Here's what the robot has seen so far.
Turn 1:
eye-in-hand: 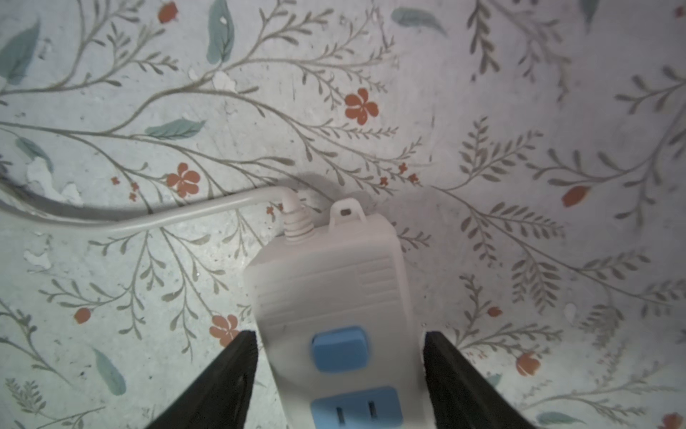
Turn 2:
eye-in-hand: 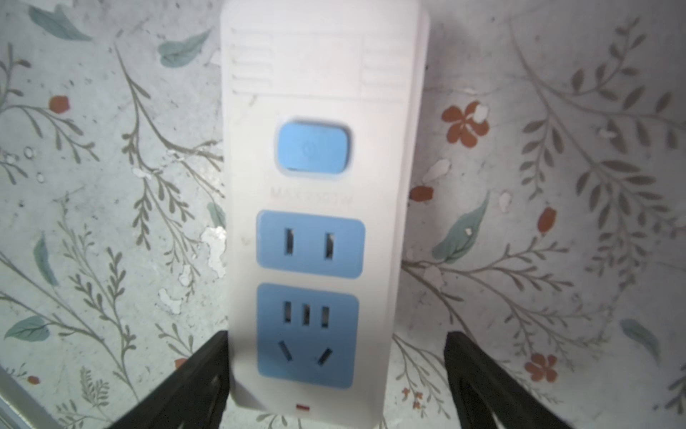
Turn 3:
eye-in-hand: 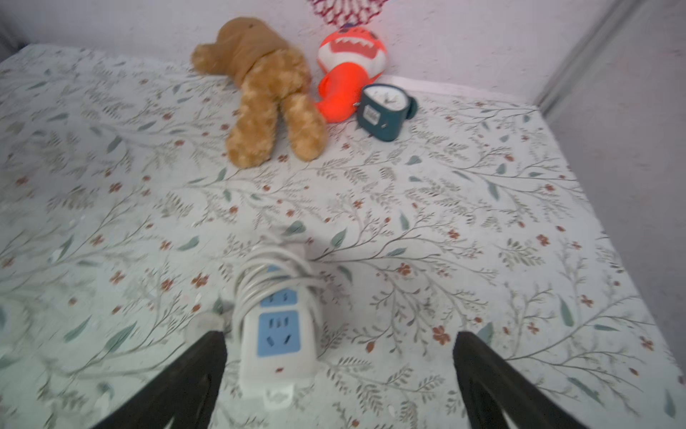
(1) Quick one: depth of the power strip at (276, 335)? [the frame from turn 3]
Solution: 20.1 cm
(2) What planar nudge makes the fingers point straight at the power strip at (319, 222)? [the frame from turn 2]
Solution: 0.7 cm left, then 5.4 cm up
